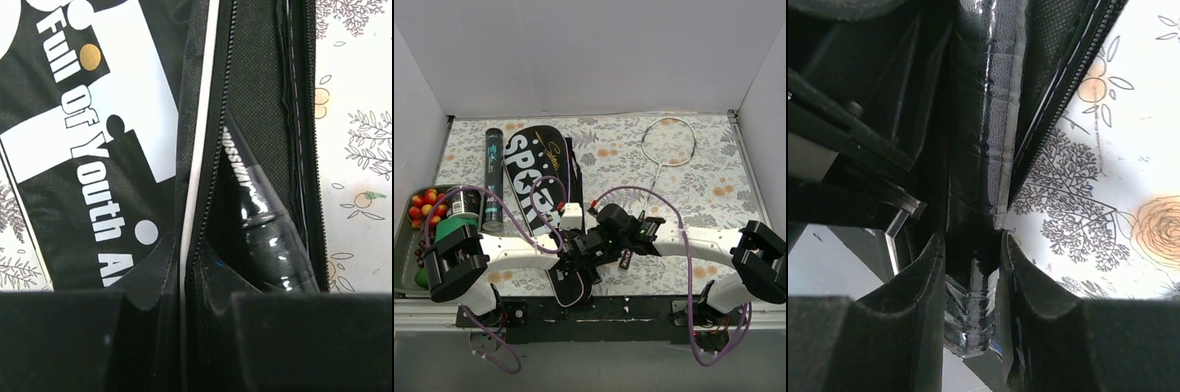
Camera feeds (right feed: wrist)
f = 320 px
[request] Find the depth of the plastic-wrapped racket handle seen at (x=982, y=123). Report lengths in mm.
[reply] 116 millimetres.
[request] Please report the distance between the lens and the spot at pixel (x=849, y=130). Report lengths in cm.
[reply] 7.9 centimetres.
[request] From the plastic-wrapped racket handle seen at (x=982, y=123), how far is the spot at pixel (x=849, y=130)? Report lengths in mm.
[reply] 51 millimetres.
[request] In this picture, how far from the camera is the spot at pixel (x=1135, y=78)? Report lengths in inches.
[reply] 5.3 inches.
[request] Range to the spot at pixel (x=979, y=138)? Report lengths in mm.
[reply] 119 millimetres.
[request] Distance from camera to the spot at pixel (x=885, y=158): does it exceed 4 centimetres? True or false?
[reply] True.
